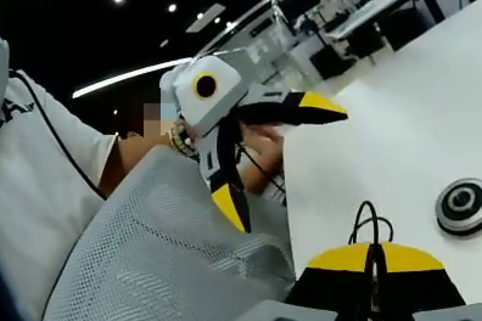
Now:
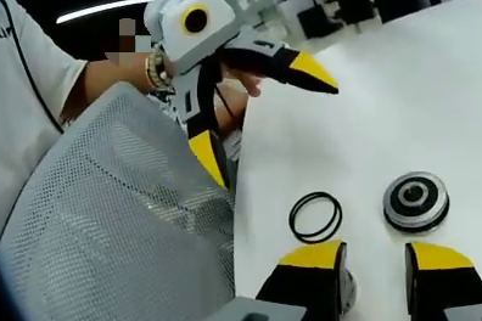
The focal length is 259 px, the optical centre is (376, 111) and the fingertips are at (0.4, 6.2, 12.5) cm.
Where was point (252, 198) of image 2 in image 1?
[305, 235]
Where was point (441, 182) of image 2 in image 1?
out of view
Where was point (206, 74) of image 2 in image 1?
[225, 134]
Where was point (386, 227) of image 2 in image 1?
[440, 234]
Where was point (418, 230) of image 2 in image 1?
[470, 232]
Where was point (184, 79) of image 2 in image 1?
[205, 141]
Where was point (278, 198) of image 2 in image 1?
[331, 230]
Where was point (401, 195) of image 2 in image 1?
[450, 202]
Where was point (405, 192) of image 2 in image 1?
[454, 199]
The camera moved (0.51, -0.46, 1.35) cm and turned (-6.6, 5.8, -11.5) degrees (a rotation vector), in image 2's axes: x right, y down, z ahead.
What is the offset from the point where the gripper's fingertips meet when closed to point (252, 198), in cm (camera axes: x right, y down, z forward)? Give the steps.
Match in image 1: (305, 235)
Lens distortion: too large to triangulate
Estimated depth ~ 22.3 cm
Right of the camera ~ -12.1 cm
Down from the camera ~ 8.6 cm
From the fingertips = (right, down, depth) - fingertips = (-12.1, 8.6, 22.3) - (0.4, 6.2, 12.5) = (-12.5, 2.4, 9.8) cm
If I closed now, would that point be between the fingertips? no
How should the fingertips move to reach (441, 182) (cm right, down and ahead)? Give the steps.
Match in image 1: out of view, so can't triangulate
Estimated depth ~ 16.0 cm
Right of the camera ~ 4.2 cm
Down from the camera ~ 4.6 cm
From the fingertips = (right, down, depth) - fingertips = (4.2, 4.6, 16.0) - (0.4, 6.2, 12.5) = (3.8, -1.6, 3.5) cm
If I closed now, would that point be between the fingertips? no
